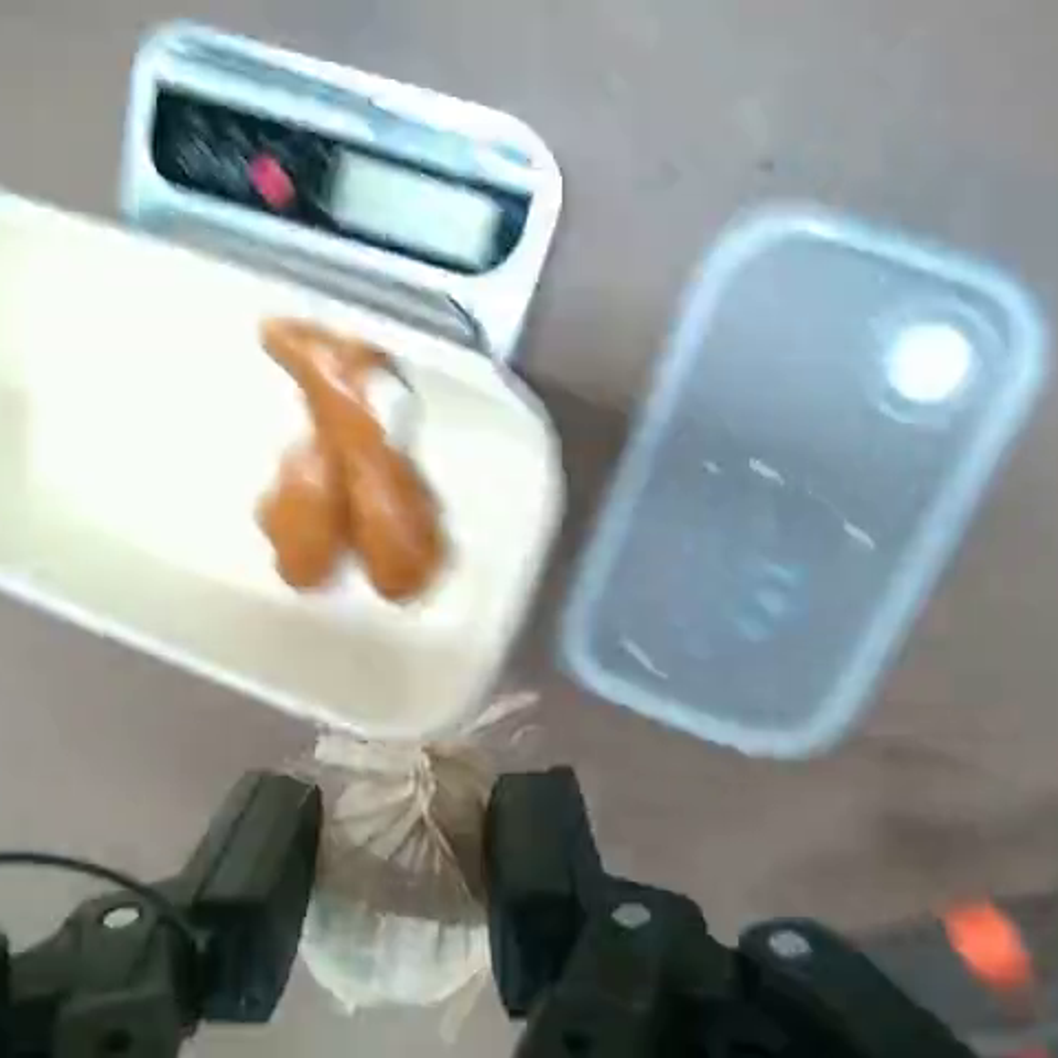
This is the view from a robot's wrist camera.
1. How wide does the hand have to open to take the translucent lid seen at (849, 375)? No need to be exact.
I'd estimate 119 mm.
2. Measure the straight-line distance from the translucent lid seen at (849, 375) to the scale seen at (404, 199). No need to be exact.
approx 160 mm
3. What size is the translucent lid seen at (849, 375) along its longest edge? No need to be exact.
Around 193 mm, longest side.
4. Checking: how far is the translucent lid seen at (849, 375) from my camera right now? No need to be exact.
Maybe 286 mm.
